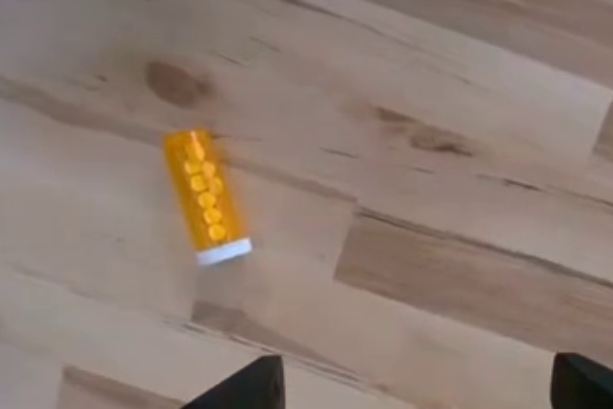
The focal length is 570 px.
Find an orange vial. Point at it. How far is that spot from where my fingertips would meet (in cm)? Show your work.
Where the fingertips would meet: at (427, 378), depth ≈ 10.9 cm
Orange vial: at (222, 242), depth ≈ 27.0 cm
Ahead = object depth - fingertip depth = 27.0 - 10.9 = 16.1 cm
Right of the fingertips ≈ -8.1 cm
Down from the fingertips ≈ -3.6 cm
Straight-line distance = sqrt(ahead^2 + right^2 + down^2) = sqrt(16.1^2 + (-8.1)^2 + (-3.6)^2) = 18.4 cm
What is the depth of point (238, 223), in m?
0.279
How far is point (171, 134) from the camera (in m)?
0.270
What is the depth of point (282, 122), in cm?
27.6
